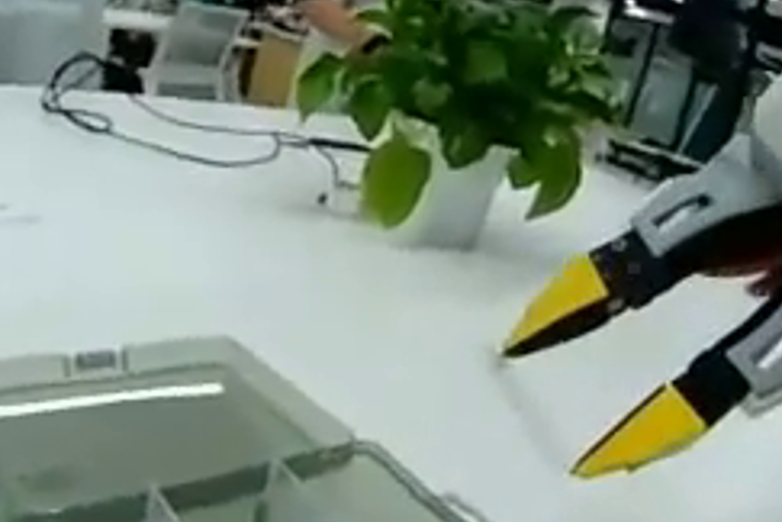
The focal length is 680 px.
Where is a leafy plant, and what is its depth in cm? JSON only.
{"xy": [503, 75], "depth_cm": 65.1}
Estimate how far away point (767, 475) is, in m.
0.447
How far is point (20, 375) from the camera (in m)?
0.285
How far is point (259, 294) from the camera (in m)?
0.514
